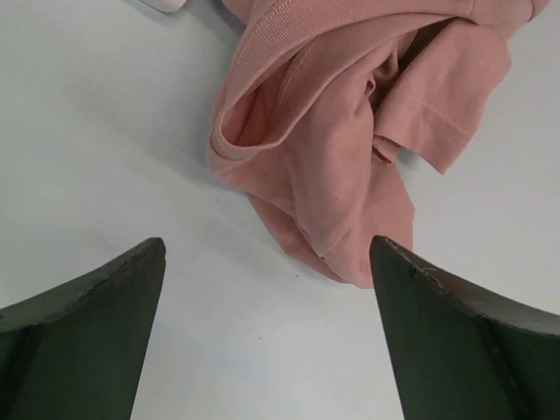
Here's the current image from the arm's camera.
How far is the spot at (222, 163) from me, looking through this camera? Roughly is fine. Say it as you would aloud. one hundred ninety-eight millimetres
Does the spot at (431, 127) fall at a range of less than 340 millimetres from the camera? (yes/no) yes
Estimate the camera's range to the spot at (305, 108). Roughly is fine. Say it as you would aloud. one hundred eighty-one millimetres
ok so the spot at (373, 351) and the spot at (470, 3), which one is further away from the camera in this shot the spot at (373, 351)
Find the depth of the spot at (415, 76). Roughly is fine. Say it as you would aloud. one hundred ninety-one millimetres
